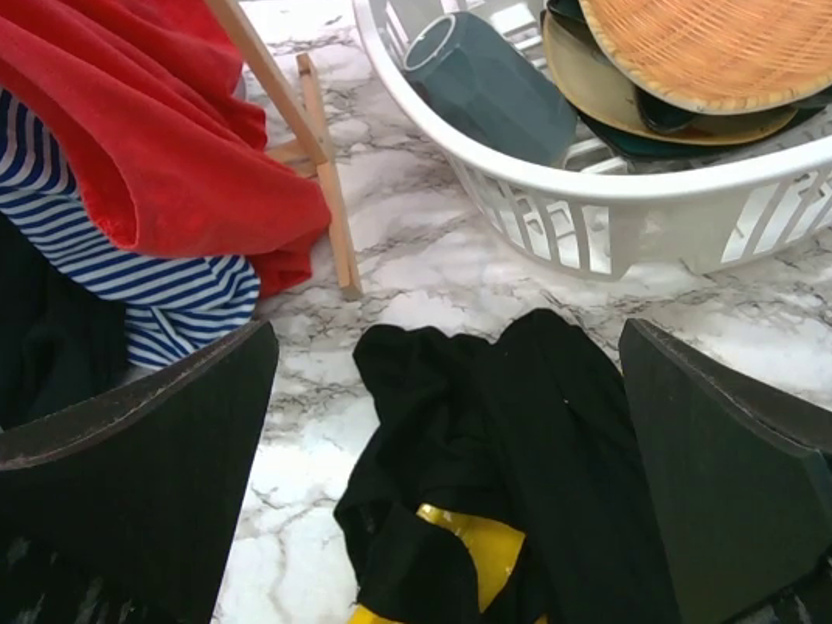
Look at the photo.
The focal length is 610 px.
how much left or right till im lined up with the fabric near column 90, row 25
Roughly 18.8 cm left.
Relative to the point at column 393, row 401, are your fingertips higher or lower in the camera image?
In the camera image, the fingertips appear higher than the point at column 393, row 401.
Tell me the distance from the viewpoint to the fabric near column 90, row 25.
Approximately 31.0 cm.
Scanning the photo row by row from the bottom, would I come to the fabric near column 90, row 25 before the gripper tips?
No.
